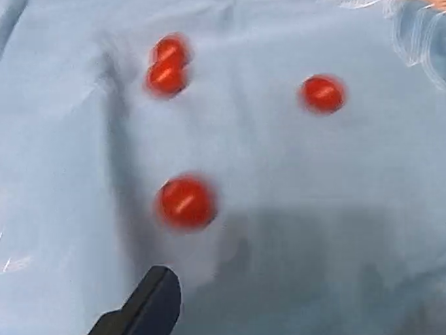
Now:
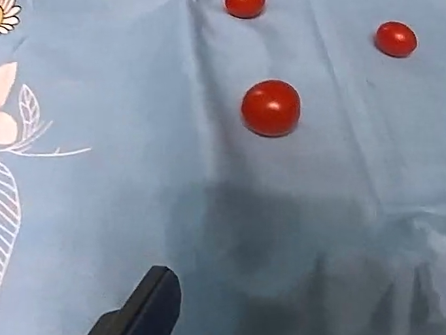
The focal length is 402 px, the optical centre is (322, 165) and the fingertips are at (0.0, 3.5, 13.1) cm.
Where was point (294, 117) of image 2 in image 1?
[211, 206]
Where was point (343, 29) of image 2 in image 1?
[268, 91]
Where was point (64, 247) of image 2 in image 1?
out of view
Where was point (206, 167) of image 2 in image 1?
[123, 274]
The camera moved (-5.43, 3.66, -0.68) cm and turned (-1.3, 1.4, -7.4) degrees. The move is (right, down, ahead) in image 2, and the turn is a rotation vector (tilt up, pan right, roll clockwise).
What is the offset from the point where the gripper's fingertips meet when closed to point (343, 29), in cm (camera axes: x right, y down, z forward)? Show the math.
In image 1: (268, 91)
Lens distortion: small
Without the rotation = (268, 91) rotated by (1.3, -1.4, 7.4) degrees = (268, 74)
Parallax in x = 268 - 343 = -75 px
Pixels from centre = 268 - 322 = -54 px
Depth = (focal length × move right - pixels from centre × move ahead) / parallax = (402 × (-5.43) - (-54) × (-0.68)) / (-75) = (-2182.86 - 36.72) / (-75) = -2219.58 / (-75) = 29.6 cm
Right of the camera ≈ 1.6 cm
Down from the camera ≈ -10.4 cm
From the fingertips = (right, down, depth) - fingertips = (1.6, -10.4, 29.6) - (0.0, 3.5, 13.1) = (1.6, -13.9, 16.5) cm
Between the fingers? no
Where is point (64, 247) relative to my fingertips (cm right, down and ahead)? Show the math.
In image 1: out of view, so can't triangulate
Depth ≈ 15.3 cm
Right of the camera ≈ -11.8 cm
Down from the camera ≈ 3.7 cm
From the fingertips = (right, down, depth) - fingertips = (-11.8, 3.7, 15.3) - (0.0, 3.5, 13.1) = (-11.8, 0.2, 2.2) cm
Between the fingers? no
